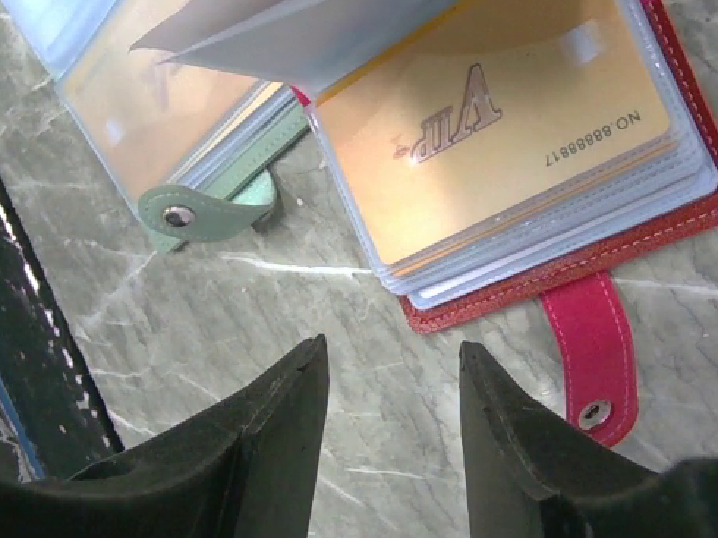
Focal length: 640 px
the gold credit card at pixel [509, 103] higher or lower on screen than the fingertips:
Higher.
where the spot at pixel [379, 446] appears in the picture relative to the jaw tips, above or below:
Below.
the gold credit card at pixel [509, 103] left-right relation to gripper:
Right.
